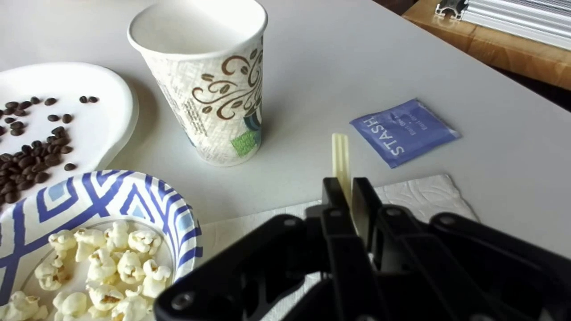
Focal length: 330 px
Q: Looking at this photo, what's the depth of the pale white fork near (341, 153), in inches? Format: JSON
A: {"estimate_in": 7.0}
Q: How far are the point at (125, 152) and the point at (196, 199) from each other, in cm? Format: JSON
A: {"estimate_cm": 9.1}
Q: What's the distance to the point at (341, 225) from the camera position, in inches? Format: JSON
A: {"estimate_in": 4.7}
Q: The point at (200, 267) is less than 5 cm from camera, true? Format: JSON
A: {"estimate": false}
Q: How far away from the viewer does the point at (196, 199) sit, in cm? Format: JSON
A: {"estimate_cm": 26.2}
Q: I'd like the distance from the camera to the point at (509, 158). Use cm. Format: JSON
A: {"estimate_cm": 27.7}
